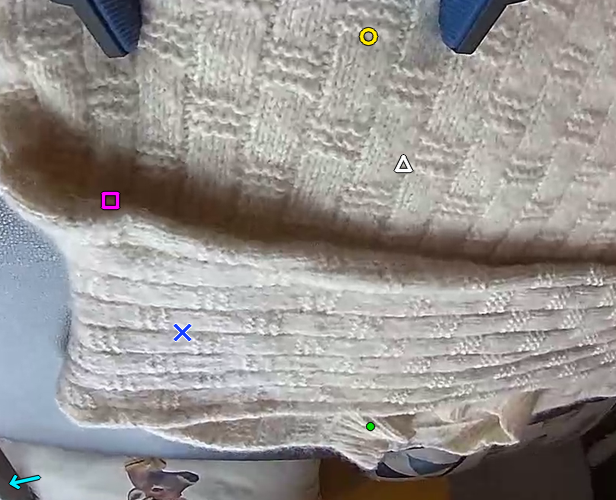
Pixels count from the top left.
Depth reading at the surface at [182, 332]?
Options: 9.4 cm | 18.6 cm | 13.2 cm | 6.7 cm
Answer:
18.6 cm
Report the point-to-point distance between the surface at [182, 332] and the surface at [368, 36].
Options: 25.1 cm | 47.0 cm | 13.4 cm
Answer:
13.4 cm
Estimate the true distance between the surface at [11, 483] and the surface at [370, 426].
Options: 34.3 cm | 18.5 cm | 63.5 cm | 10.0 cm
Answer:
63.5 cm
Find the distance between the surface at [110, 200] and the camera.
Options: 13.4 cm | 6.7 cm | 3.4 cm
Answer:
13.4 cm
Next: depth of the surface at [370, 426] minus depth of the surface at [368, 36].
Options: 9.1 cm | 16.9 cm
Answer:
16.9 cm
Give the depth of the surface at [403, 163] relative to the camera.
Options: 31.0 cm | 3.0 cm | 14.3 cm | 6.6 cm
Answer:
14.3 cm
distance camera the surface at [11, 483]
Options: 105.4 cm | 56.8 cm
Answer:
56.8 cm
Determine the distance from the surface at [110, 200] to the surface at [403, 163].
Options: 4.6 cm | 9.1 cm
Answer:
9.1 cm
